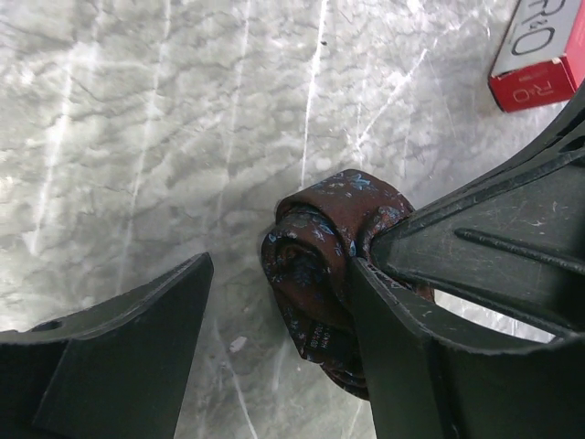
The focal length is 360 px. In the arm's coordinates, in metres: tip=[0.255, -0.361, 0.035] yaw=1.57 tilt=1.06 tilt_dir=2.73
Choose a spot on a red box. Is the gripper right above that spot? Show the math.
Red box: pixel (539, 64)
Spot straight below the gripper: (274, 264)
Error right in the image ≈ 0.194 m
Error up in the image ≈ 0.132 m
Image right, in the arm's axes = (cos(yaw), sin(yaw)) = (cos(1.57), sin(1.57)) = (0.001, 1.000)
Image up, in the arm's axes = (-sin(yaw), cos(yaw)) = (-1.000, 0.001)
Move = error right * image right + error up * image up = 0.194 * (0.001, 1.000) + 0.132 * (-1.000, 0.001) = (-0.132, 0.194) m
Goal = tip + move = (0.255, -0.361) + (-0.132, 0.194) = (0.123, -0.167) m
Distance to move = sqrt((-0.132)^2 + 0.194^2) = 0.235 m
Lined up (within 0.02 m)? 0.235 >= 0.02, so no
